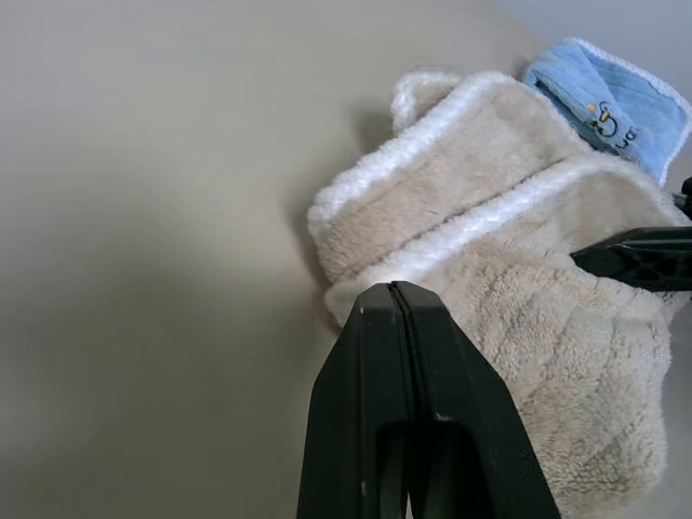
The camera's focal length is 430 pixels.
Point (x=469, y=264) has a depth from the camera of 13.5 centimetres.
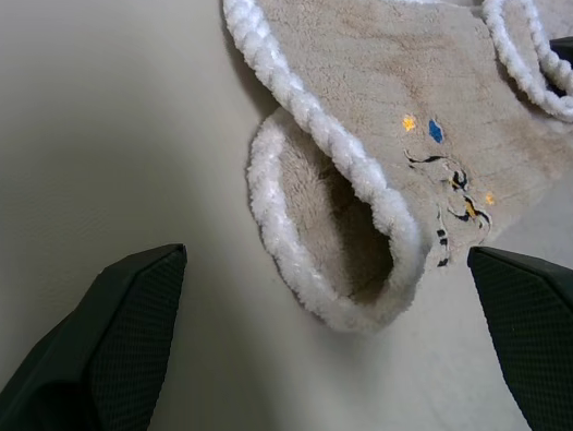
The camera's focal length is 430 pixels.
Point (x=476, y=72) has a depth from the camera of 19.3 centimetres.
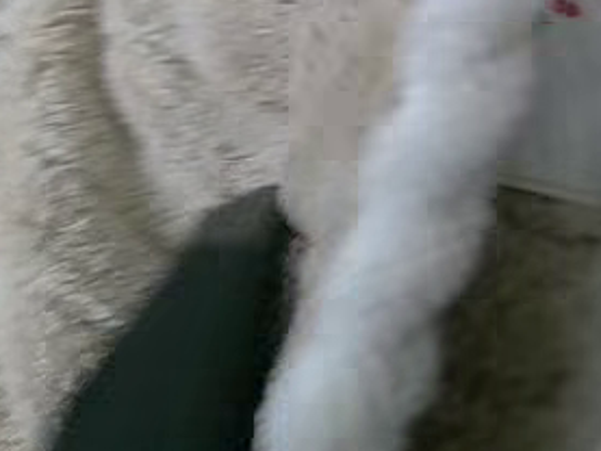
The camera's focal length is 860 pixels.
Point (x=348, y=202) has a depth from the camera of 6.7 centimetres.
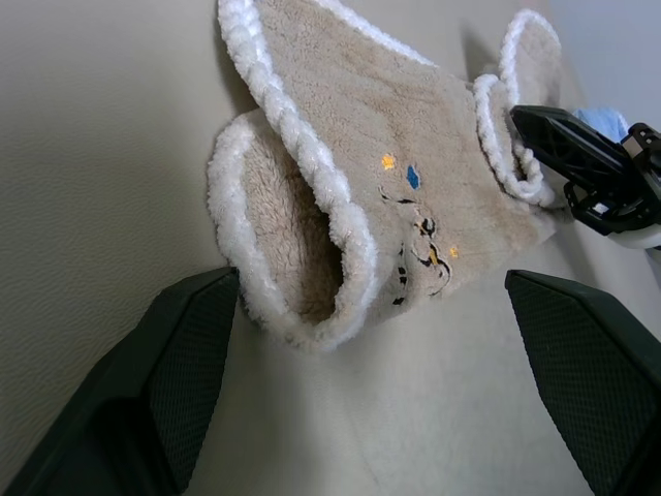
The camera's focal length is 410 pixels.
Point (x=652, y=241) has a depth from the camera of 24.8 centimetres.
